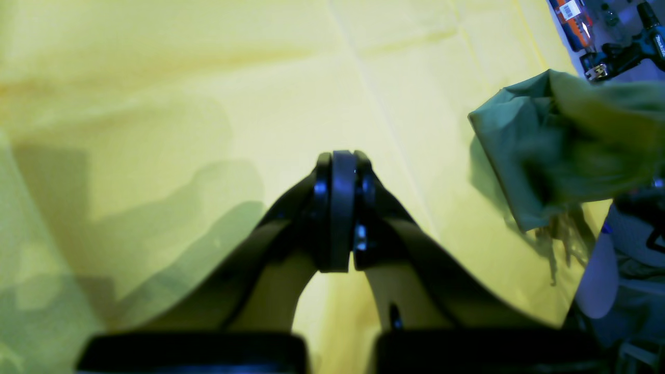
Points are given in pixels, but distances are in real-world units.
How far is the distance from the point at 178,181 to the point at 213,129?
0.125ft

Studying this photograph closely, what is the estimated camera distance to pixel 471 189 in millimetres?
311

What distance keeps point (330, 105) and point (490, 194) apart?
8.80 inches

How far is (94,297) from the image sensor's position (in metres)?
0.132

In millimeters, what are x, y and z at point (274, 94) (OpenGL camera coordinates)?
(-46, 69, -203)

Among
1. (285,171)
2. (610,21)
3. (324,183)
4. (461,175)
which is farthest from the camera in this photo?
(610,21)

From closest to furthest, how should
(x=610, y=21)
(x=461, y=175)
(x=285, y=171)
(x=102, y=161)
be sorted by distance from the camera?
1. (x=102, y=161)
2. (x=285, y=171)
3. (x=461, y=175)
4. (x=610, y=21)

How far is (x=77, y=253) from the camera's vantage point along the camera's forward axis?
0.132 metres

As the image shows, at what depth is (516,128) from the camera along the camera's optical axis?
1.105 feet

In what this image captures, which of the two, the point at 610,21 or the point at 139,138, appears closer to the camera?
the point at 139,138

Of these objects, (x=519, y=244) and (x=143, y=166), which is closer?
(x=143, y=166)

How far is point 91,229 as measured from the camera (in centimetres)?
13.5

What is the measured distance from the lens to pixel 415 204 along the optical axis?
0.259 metres

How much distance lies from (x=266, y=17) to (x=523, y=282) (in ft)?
1.258

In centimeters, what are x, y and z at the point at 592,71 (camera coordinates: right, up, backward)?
(62.2, 29.0, -68.1)

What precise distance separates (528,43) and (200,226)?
0.600 metres

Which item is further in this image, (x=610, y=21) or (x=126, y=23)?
(x=610, y=21)

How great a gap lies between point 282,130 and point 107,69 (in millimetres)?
100

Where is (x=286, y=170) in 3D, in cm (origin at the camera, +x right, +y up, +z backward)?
(-3.6, 1.4, -19.5)

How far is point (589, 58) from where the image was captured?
679 millimetres

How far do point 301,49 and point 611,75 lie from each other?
0.863 metres

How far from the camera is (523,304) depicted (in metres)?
0.321

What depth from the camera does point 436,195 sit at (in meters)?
0.277
